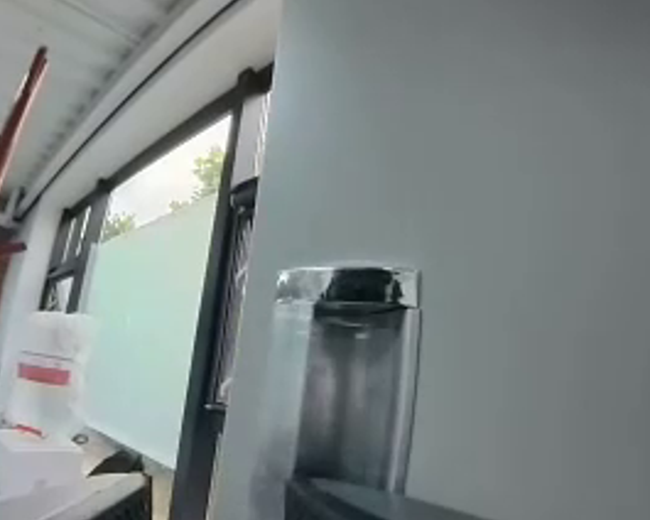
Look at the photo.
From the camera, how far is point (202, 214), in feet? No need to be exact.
About 6 feet.
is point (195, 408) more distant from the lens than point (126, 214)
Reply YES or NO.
NO
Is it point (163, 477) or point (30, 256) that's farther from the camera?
Point (30, 256), I'd say.
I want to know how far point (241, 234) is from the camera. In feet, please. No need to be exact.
The depth is 5 feet.
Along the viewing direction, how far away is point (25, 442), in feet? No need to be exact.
It's roughly 3 feet from the lens.
